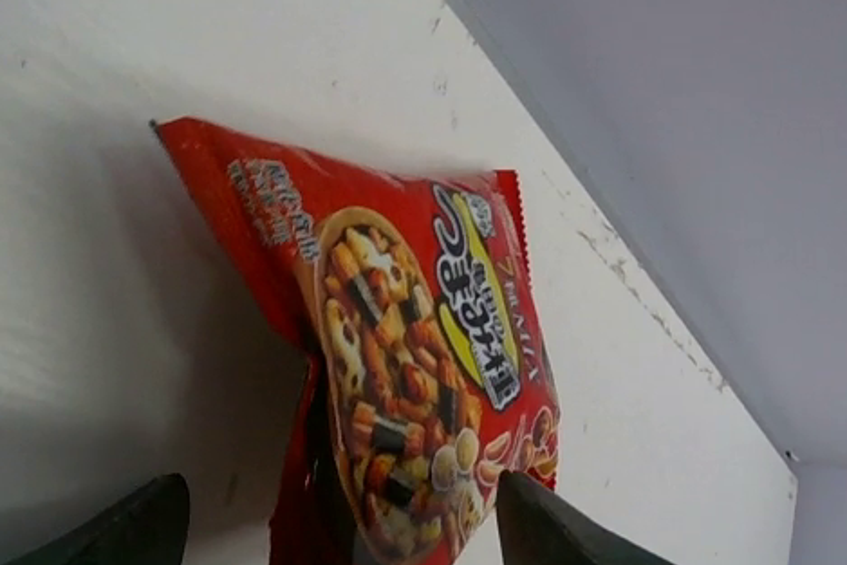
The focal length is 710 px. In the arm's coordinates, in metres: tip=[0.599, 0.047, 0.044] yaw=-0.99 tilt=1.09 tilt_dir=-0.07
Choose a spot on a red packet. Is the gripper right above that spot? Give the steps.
Red packet: pixel (405, 378)
Where the gripper would land: (341, 479)
Gap right in the image ≈ 0.006 m
Gap up in the image ≈ 0.022 m
Image right, in the arm's axes = (cos(yaw), sin(yaw)) = (cos(-0.99), sin(-0.99)) = (0.549, -0.836)
Image up, in the arm's axes = (-sin(yaw), cos(yaw)) = (0.836, 0.549)
Move = gap right · image right + gap up · image up = 0.006 · (0.549, -0.836) + 0.022 · (0.836, 0.549) = (0.022, 0.007) m
Target = tip + move = (0.599, 0.047) + (0.022, 0.007) = (0.621, 0.054) m
Distance to move = √(0.022² + 0.007²) = 0.023 m
Lined up (within 0.02 m)? 0.023 ≥ 0.02, so no
